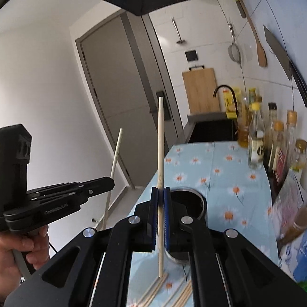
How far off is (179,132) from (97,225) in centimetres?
141.4

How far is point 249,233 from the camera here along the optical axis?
10.51 inches

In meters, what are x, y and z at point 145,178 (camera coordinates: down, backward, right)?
(0.327, -1.888, -0.105)

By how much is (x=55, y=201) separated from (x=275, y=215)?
0.412 metres

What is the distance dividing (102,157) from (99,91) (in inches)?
31.26

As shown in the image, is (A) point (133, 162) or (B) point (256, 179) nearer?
(B) point (256, 179)

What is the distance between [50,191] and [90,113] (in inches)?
63.09

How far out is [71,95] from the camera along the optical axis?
1303 mm

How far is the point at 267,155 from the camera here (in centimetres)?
41.7

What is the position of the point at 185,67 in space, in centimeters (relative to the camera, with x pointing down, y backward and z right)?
(-70.2, -100.8, 25.4)

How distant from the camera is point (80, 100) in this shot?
4.623ft

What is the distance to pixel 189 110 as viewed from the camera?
120.2 cm

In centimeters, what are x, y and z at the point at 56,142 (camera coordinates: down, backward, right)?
(-10.8, -117.4, -93.7)

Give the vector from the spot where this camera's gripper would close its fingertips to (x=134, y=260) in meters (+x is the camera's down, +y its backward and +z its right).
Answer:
(0.244, -0.179, -0.060)

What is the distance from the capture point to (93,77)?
137.5cm

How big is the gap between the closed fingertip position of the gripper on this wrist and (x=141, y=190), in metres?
1.937

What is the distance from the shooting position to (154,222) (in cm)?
7.8

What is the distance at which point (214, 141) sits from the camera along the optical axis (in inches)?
44.26

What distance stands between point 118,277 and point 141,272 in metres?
0.337

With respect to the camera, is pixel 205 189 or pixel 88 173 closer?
pixel 205 189

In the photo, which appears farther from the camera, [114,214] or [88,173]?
[114,214]

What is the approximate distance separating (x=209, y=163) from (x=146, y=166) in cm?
123.3

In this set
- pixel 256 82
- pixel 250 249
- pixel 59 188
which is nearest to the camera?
pixel 250 249

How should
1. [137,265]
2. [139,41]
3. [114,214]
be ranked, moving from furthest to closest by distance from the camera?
[114,214]
[139,41]
[137,265]

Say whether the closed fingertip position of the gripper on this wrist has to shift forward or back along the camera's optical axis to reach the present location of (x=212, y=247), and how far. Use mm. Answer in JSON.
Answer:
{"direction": "back", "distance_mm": 74}

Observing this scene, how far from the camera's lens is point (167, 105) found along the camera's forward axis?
4.139 feet

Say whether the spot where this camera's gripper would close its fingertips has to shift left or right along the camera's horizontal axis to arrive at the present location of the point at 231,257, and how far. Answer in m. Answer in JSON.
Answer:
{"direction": "right", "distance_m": 0.030}
